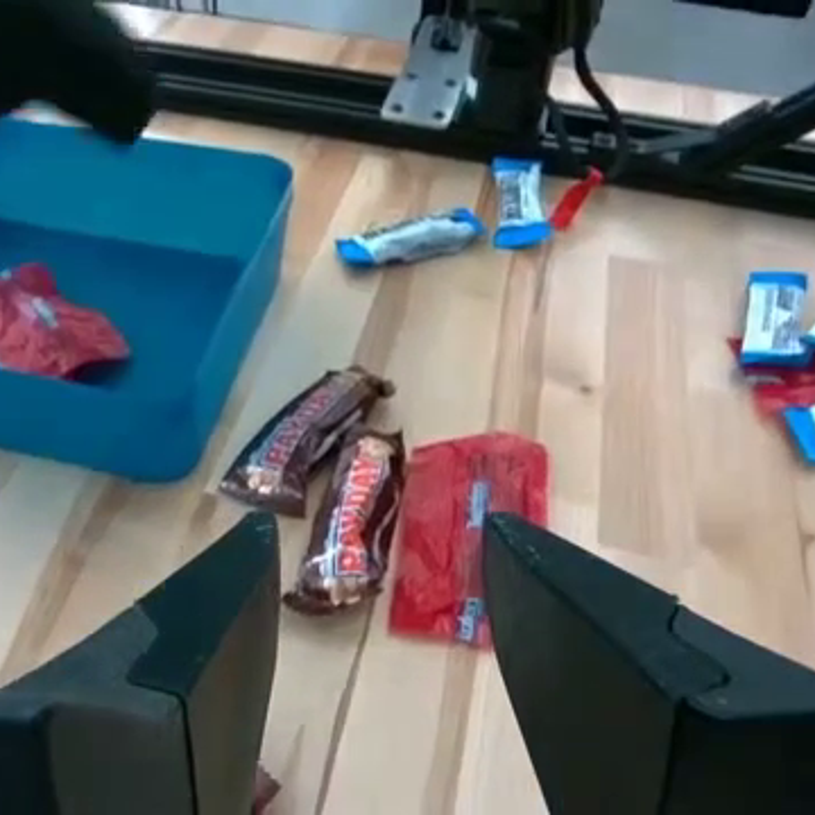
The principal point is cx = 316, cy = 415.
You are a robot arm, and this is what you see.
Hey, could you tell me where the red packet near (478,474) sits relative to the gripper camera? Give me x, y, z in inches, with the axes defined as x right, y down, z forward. 2.9, 1.1, 13.1
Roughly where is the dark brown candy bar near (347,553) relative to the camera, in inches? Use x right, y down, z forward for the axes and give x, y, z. 0.5, 2.2, 11.4
